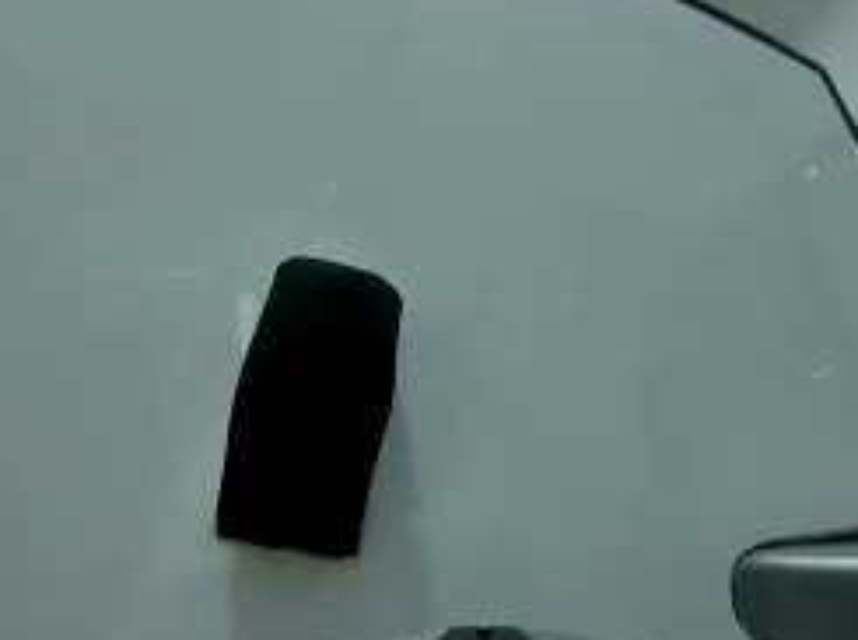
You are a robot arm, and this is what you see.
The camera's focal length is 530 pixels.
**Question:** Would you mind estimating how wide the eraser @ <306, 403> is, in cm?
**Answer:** Best guess: 5.9 cm.

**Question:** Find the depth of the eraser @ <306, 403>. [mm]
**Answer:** 193 mm, roughly.

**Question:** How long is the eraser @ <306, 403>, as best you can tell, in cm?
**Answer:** Maybe 11.3 cm.

